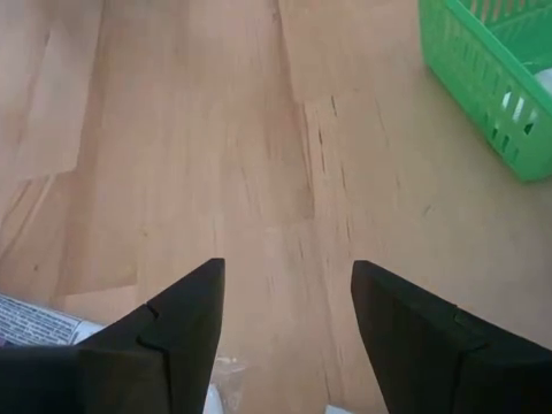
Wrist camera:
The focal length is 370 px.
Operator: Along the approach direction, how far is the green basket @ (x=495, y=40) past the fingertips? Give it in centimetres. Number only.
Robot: 4.9
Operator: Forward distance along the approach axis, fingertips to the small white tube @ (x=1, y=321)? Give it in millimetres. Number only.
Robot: 48
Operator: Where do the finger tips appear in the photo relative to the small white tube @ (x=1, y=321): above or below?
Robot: above
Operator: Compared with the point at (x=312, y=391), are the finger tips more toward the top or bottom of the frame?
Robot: top
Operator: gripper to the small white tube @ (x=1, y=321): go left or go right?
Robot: left
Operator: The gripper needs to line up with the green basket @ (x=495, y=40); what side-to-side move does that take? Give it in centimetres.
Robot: right by 7.3
